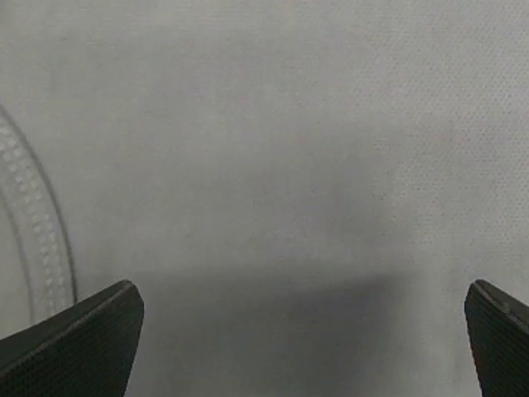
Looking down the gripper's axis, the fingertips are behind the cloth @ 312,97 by 2 in.
